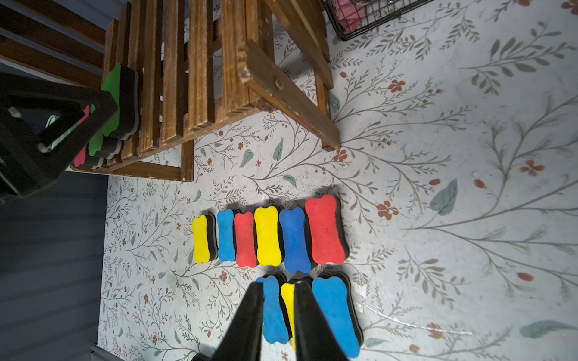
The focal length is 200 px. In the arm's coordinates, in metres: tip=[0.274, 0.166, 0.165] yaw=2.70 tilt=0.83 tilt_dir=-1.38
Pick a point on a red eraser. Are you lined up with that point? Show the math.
Red eraser: pixel (330, 251)
Spot straight below the gripper: (358, 248)
Offset right in the image ≈ -0.026 m
Offset up in the image ≈ -0.002 m
Image right, in the arm's axes = (cos(yaw), sin(yaw)) = (cos(2.70), sin(2.70)) = (-0.904, 0.427)
Image up, in the arm's axes = (-sin(yaw), cos(yaw)) = (-0.427, -0.904)
Move = offset right · image right + offset up · image up = -0.026 · (-0.904, 0.427) + (-0.002) · (-0.427, -0.904) = (0.024, -0.009) m
New position = tip + move = (0.274, 0.166) + (0.024, -0.009) = (0.298, 0.157) m
Distance to move = √(0.024² + (-0.009)²) = 0.026 m
Lined up (within 0.02 m)? 0.026 ≥ 0.02, so no
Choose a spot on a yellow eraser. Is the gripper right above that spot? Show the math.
Yellow eraser: pixel (265, 214)
Spot straight below the gripper: (358, 248)
Offset right in the image ≈ -0.112 m
Offset up in the image ≈ 0.035 m
Image right, in the arm's axes = (cos(yaw), sin(yaw)) = (cos(2.70), sin(2.70)) = (-0.904, 0.427)
Image up, in the arm's axes = (-sin(yaw), cos(yaw)) = (-0.427, -0.904)
Move = offset right · image right + offset up · image up = -0.112 · (-0.904, 0.427) + 0.035 · (-0.427, -0.904) = (0.086, -0.079) m
New position = tip + move = (0.274, 0.166) + (0.086, -0.079) = (0.360, 0.087) m
Distance to move = √(0.086² + (-0.079)²) = 0.117 m
Lined up (within 0.02 m)? 0.117 ≥ 0.02, so no
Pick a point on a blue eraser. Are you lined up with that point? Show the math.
Blue eraser: pixel (292, 218)
Spot straight below the gripper: (358, 248)
Offset right in the image ≈ -0.071 m
Offset up in the image ≈ 0.031 m
Image right, in the arm's axes = (cos(yaw), sin(yaw)) = (cos(2.70), sin(2.70)) = (-0.904, 0.427)
Image up, in the arm's axes = (-sin(yaw), cos(yaw)) = (-0.427, -0.904)
Move = offset right · image right + offset up · image up = -0.071 · (-0.904, 0.427) + 0.031 · (-0.427, -0.904) = (0.051, -0.058) m
New position = tip + move = (0.274, 0.166) + (0.051, -0.058) = (0.325, 0.108) m
Distance to move = √(0.051² + (-0.058)²) = 0.077 m
Lined up (within 0.02 m)? 0.077 ≥ 0.02, so no
